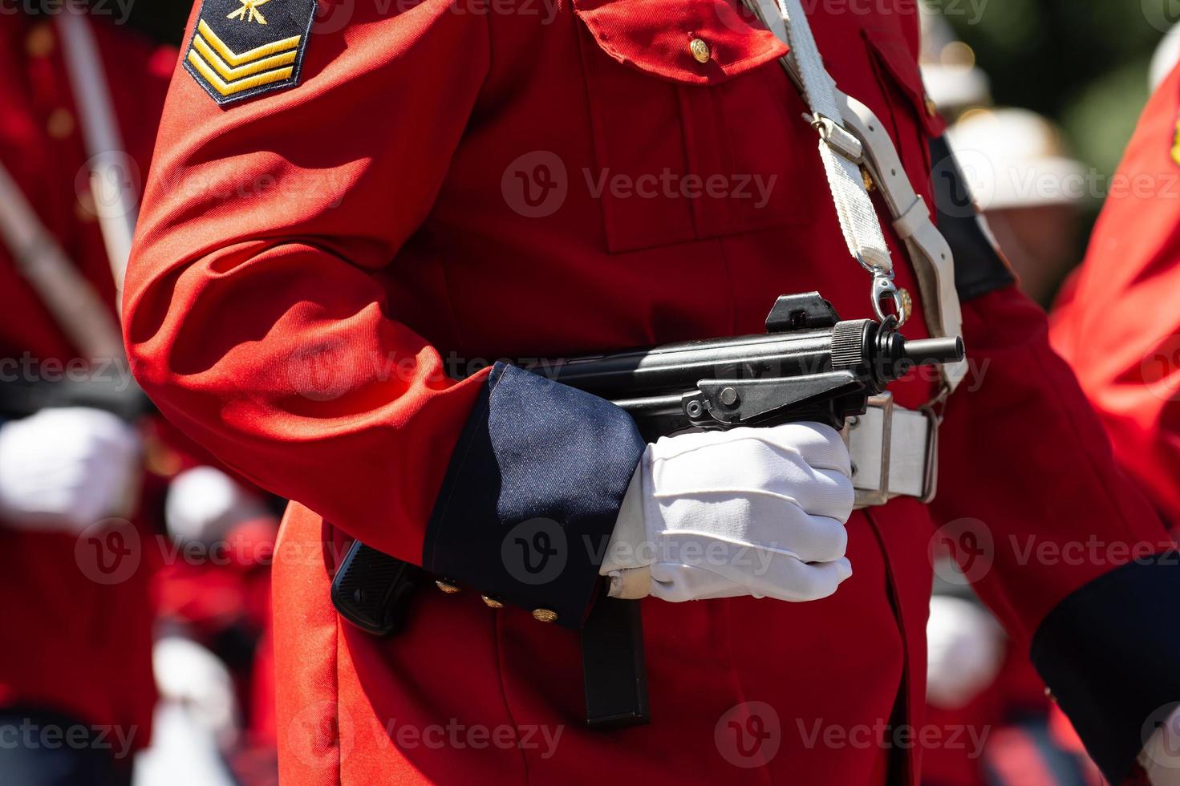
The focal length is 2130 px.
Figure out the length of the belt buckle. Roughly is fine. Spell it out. Seven centimetres
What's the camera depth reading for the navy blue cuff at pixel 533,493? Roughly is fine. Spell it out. One hundred eight centimetres
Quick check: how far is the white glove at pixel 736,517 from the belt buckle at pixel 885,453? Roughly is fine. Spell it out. Seventeen centimetres
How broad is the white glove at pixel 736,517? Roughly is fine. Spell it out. Eight centimetres
